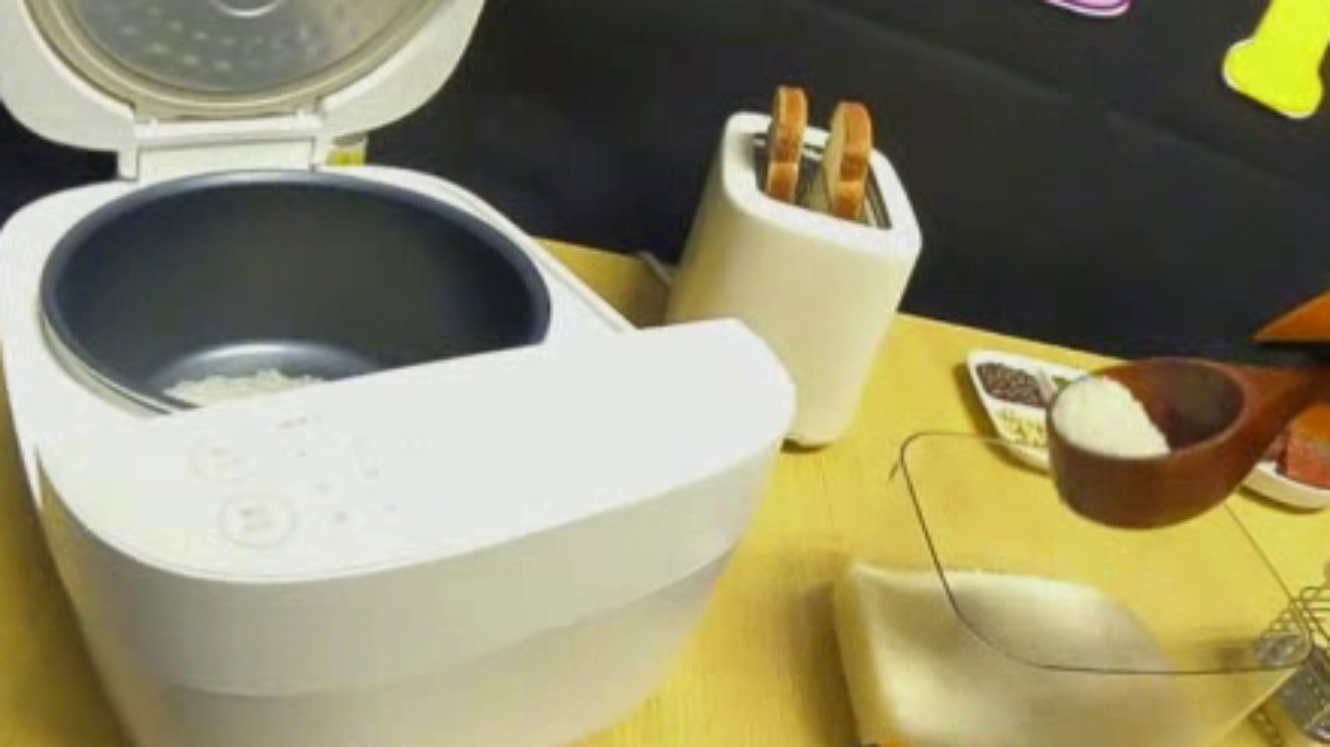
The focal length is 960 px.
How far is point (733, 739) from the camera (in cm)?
38.2
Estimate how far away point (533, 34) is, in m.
0.752
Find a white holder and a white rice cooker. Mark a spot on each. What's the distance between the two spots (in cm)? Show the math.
White holder: at (787, 270), depth: about 53.2 cm
White rice cooker: at (397, 482), depth: about 22.3 cm
Gap in the image plane: about 16.7 cm
Depth gap = 53.2 - 22.3 = 30.9 cm
Straight-line distance = sqrt(gap in the image plane^2 + depth gap^2) = sqrt(16.7^2 + 30.9^2) = 35.1 cm
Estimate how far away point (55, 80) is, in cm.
34.9
